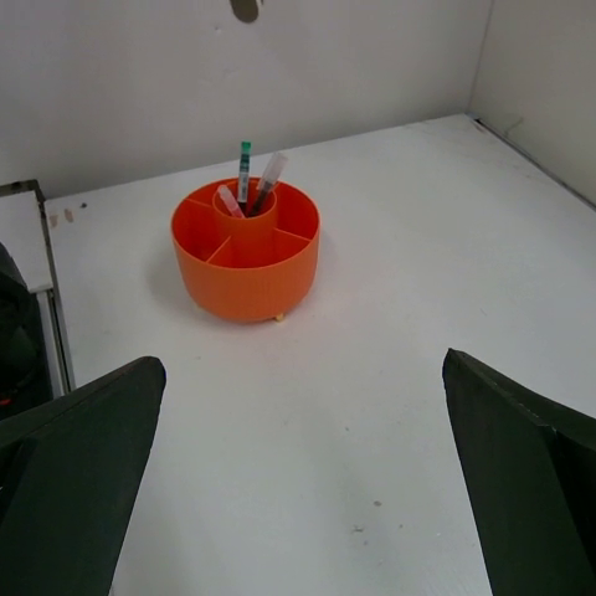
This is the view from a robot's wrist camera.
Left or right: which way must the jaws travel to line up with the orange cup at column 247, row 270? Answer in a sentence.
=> The orange cup at column 247, row 270 is positioned to the gripper's left.
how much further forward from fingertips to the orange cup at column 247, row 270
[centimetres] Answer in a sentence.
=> Along where the gripper points, the separation between its tips and the orange cup at column 247, row 270 is 22.5 centimeters.
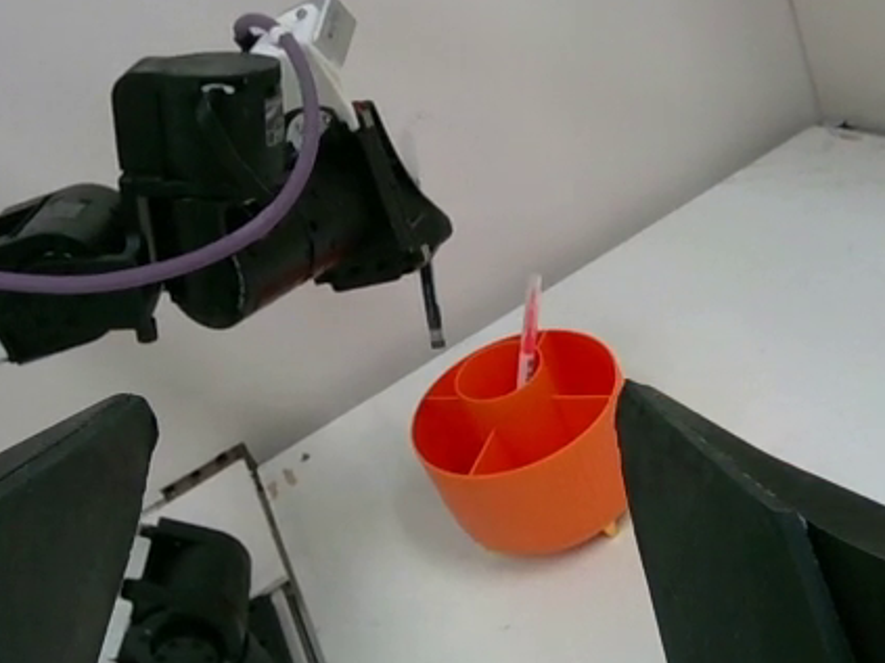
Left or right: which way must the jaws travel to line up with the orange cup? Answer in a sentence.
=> The orange cup is positioned to the gripper's right.
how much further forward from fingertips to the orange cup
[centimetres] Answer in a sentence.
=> Along where the gripper points, the separation between its tips and the orange cup is 18.6 centimeters.
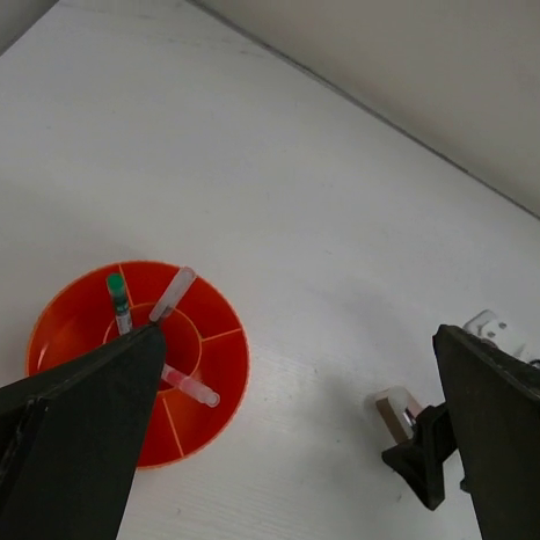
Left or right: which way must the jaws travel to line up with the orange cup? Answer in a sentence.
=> The orange cup is positioned to the gripper's left.
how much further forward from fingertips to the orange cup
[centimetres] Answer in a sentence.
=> Along where the gripper points, the separation between its tips and the orange cup is 5.5 centimeters.
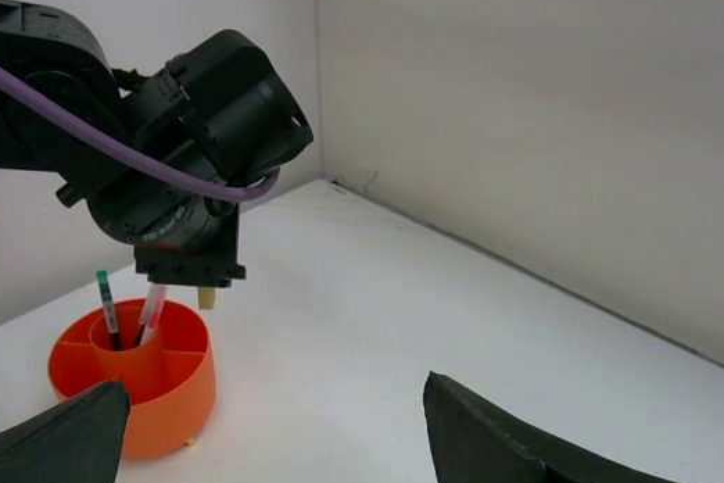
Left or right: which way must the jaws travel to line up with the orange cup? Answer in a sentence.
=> The orange cup is positioned to the gripper's left.
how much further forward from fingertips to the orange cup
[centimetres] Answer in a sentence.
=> Along where the gripper points, the separation between its tips and the orange cup is 20.5 centimeters.
